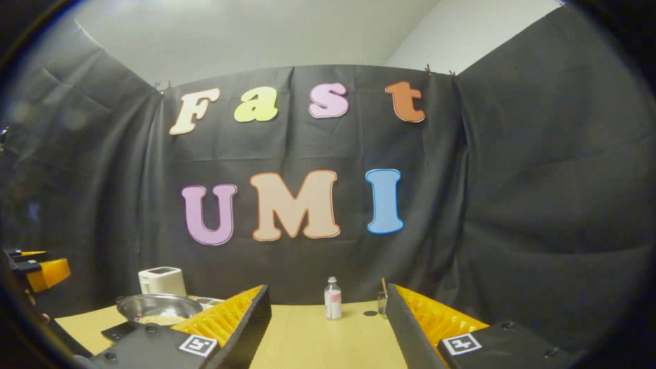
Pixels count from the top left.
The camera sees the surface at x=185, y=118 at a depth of 981 millimetres.
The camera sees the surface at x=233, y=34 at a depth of 1314 millimetres.
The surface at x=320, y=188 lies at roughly 928 millimetres from the camera.
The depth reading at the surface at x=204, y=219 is 896 millimetres.
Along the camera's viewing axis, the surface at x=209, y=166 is 949 millimetres out.
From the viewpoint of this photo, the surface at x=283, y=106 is 1034 millimetres away.
